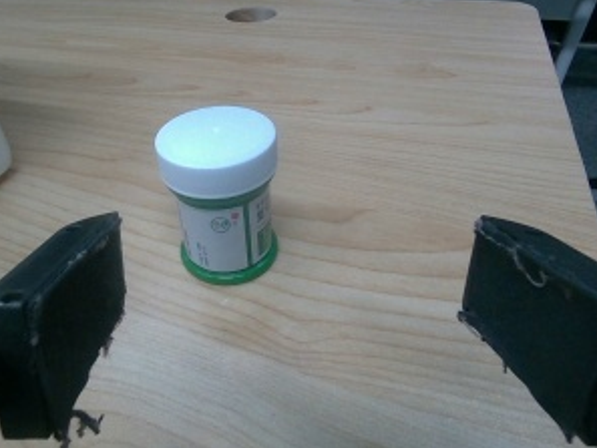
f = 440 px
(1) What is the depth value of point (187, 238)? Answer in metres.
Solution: 0.154 metres.
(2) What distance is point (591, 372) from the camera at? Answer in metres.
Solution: 0.071 metres.
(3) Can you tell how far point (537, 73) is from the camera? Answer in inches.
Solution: 12.0 inches.
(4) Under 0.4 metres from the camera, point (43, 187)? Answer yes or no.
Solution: Yes.
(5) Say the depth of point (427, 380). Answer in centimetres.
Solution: 13.7 centimetres.
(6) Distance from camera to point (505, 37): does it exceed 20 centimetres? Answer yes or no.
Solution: Yes.
